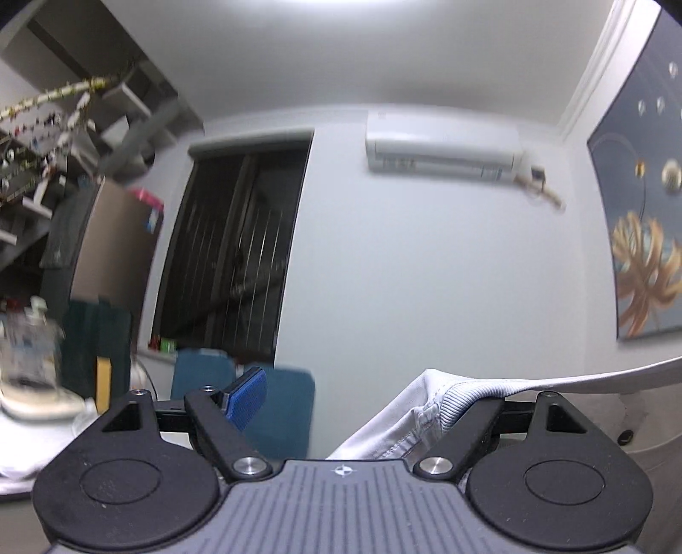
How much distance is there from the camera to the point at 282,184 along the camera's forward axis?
67.94 inches

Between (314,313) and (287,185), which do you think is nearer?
(314,313)

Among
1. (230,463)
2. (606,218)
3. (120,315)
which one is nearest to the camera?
(230,463)

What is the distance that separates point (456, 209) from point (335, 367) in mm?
948

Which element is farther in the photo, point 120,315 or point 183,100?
point 183,100

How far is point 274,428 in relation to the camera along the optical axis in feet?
4.423

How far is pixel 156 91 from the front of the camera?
152.0cm

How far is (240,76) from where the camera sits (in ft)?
4.417

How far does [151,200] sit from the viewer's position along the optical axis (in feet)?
5.294

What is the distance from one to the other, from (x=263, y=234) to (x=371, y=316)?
2.537 ft

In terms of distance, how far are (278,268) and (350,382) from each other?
2.278 ft

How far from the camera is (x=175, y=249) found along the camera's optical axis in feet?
5.887

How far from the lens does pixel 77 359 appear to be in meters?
0.554

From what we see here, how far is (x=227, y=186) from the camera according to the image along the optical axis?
1.787 m

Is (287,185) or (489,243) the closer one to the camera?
(489,243)

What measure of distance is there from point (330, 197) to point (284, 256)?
0.386 meters

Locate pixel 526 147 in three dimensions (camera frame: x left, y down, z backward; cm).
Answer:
(-103.0, -84.2, -142.9)

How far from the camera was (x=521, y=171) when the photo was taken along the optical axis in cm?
141.2

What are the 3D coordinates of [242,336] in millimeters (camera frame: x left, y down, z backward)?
(540, 208, -1617)

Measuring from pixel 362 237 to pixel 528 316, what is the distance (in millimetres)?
877

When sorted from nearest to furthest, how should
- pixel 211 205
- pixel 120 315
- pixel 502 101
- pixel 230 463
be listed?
pixel 230 463
pixel 120 315
pixel 502 101
pixel 211 205

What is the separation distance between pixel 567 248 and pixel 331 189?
1263 millimetres

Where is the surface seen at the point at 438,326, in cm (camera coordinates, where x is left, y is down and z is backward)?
(-41.9, 13.2, -136.0)
